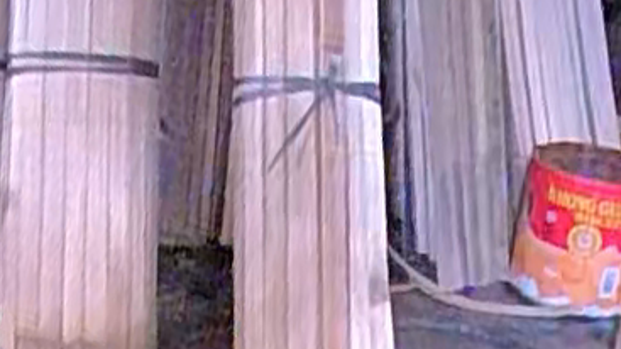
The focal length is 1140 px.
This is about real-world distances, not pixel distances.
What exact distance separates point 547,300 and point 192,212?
41.0cm

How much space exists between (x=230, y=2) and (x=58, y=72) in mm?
276

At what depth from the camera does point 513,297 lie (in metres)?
1.27

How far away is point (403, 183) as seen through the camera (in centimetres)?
161.0

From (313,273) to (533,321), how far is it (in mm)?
275

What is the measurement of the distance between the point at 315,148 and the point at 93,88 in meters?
0.20

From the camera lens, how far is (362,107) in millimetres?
1037

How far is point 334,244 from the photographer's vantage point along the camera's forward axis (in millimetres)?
1077

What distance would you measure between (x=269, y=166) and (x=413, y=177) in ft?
1.81

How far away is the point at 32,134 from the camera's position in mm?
1001

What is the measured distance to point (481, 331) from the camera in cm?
125.1

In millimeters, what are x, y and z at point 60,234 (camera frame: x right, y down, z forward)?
(-229, 55, 1036)

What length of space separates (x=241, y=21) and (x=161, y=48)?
9.4 cm

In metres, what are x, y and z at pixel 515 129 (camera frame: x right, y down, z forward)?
(0.287, -0.063, 1.625)

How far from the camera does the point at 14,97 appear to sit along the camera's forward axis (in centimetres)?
99.5

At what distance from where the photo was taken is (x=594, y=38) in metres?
1.35

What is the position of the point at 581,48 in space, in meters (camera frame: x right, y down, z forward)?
(0.329, -0.154, 1.416)

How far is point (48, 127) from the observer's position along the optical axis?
1.00m
